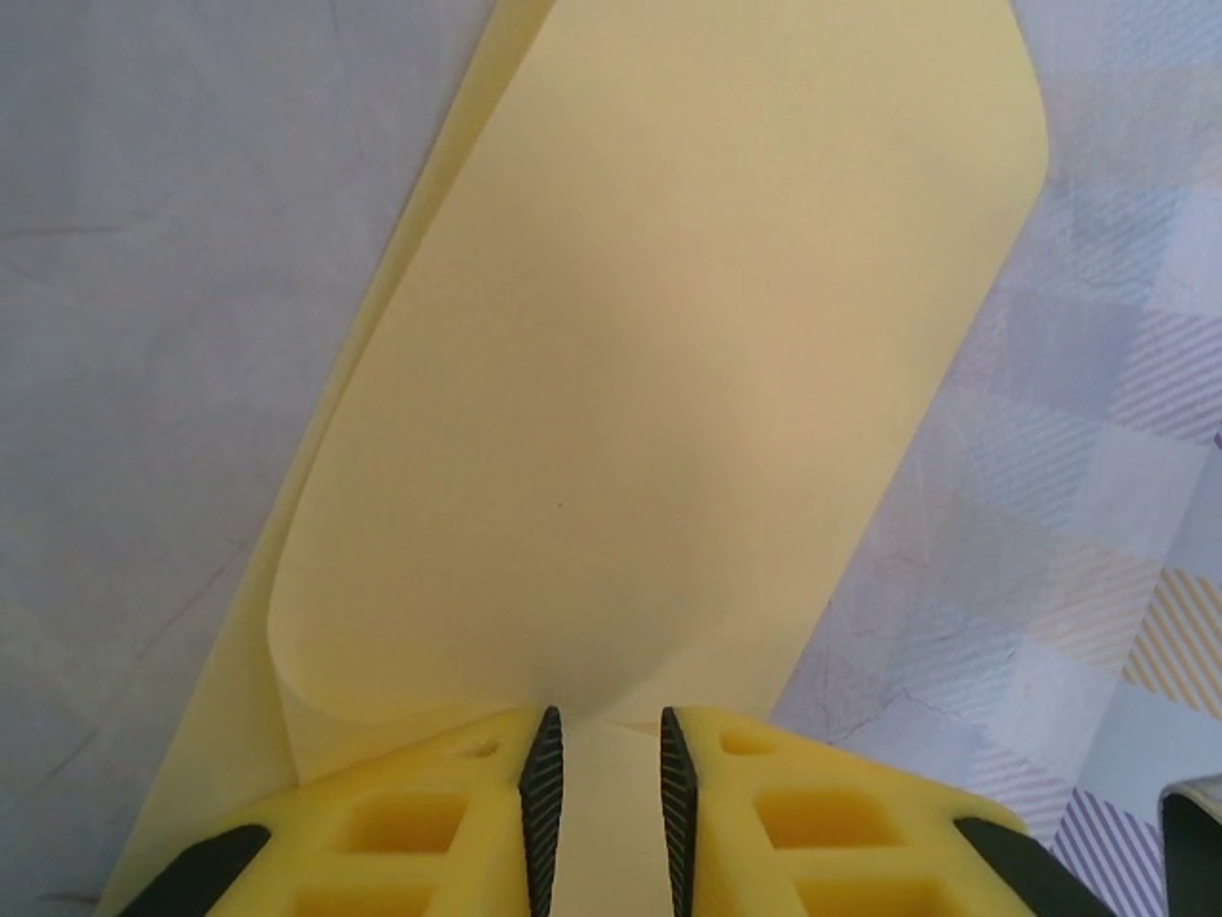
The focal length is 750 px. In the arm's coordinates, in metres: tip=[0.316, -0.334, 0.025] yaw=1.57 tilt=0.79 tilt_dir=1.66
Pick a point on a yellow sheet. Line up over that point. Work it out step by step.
Yellow sheet: at (587, 482)
Spot straight below the gripper: (578, 724)
Offset right in the picture ~ 0.002 m
Offset up in the picture ~ 0.034 m
Picture right, in the arm's axes = (cos(yaw), sin(yaw)) = (cos(1.57), sin(1.57)) = (0.001, 1.000)
Picture up, in the arm's axes = (-sin(yaw), cos(yaw)) = (-1.000, 0.001)
Move = offset right * picture right + offset up * picture up = 0.002 * (0.001, 1.000) + 0.034 * (-1.000, 0.001) = (-0.034, 0.002) m
Target = tip + move = (0.316, -0.334) + (-0.034, 0.002) = (0.282, -0.332) m
Length of the move = sqrt((-0.034)**2 + 0.002**2) = 0.034 m
Lined up before moving (within 0.02 m)? 0.034 >= 0.02, so no
